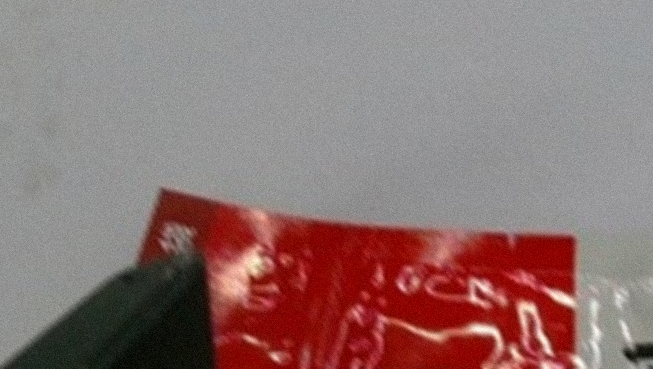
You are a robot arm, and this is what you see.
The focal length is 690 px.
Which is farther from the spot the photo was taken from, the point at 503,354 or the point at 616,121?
the point at 616,121
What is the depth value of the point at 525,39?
22.2 cm
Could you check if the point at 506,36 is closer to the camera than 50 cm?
yep
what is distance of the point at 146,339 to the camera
8.0 cm
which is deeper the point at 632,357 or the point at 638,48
the point at 638,48
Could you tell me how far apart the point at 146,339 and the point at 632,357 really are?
10.7 cm
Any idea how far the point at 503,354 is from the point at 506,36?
11.9 cm
